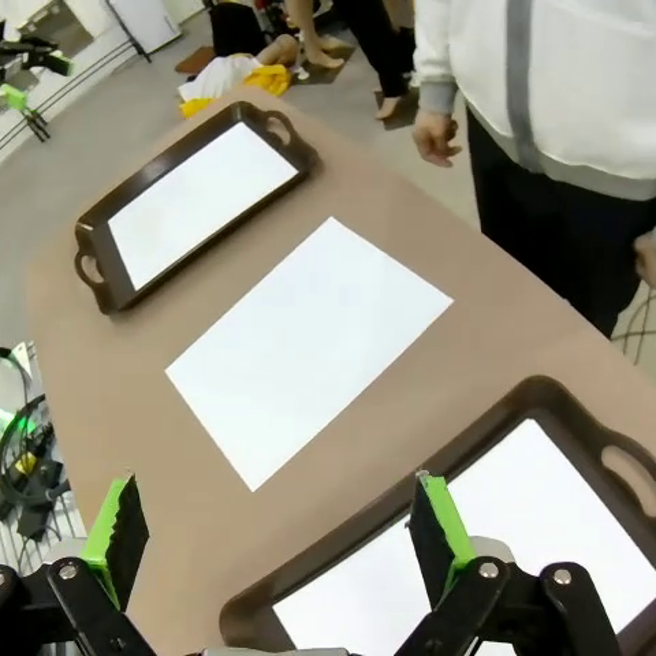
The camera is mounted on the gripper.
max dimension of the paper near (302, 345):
29 cm
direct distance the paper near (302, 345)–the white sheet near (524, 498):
29 cm
